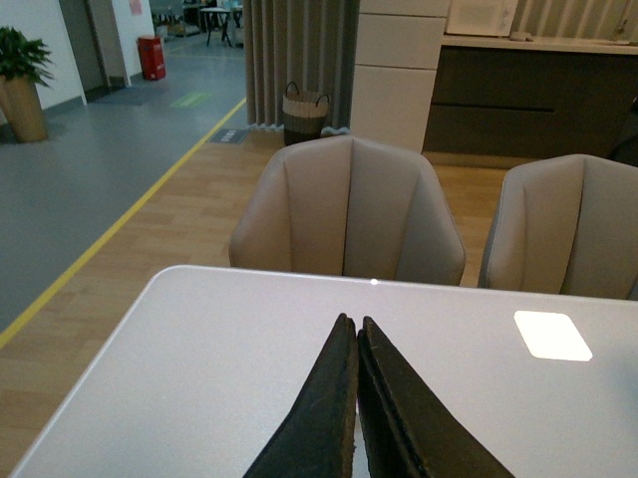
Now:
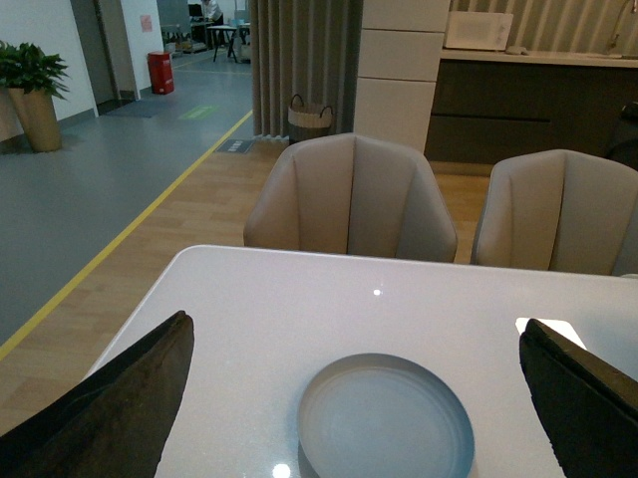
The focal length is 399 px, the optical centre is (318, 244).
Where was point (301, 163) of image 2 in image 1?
[293, 170]
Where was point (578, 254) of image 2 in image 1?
[596, 269]
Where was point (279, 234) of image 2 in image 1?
[268, 249]
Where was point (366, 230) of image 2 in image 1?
[364, 243]
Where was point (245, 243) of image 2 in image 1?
[230, 260]
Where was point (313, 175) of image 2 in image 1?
[306, 184]
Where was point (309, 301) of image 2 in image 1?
[300, 335]
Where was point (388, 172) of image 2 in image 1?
[389, 180]
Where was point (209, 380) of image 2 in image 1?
[182, 444]
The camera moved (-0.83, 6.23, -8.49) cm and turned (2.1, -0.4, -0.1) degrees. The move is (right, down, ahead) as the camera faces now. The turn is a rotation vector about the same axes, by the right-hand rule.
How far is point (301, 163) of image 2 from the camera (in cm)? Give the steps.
Same point in image 1: (293, 170)
Lens distortion: small
With the camera's turn undone = (293, 170) rotated by (-2.1, 0.4, 0.1) degrees = (296, 185)
Shift in y = 185 - 163 = 22 px
Pixels from centre = 185 - 244 = -59 px
Depth = (focal length * move down - pixels from centre * move ahead) / shift = (399 * 6.23 - (-59) * (-8.49)) / 22 = (2485.77 - 500.91) / 22 = 1984.86 / 22 = 90.2 cm
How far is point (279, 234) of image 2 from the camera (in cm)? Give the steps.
Same point in image 1: (268, 249)
Lens distortion: small
With the camera's turn undone = (268, 249) rotated by (-2.1, 0.4, 0.1) degrees = (271, 264)
Shift in y = 264 - 234 = 30 px
Pixels from centre = 264 - 244 = 20 px
Depth = (focal length * move down - pixels from centre * move ahead) / shift = (399 * 6.23 - 20 * (-8.49)) / 30 = (2485.77 - (-169.8)) / 30 = 2655.57 / 30 = 88.5 cm
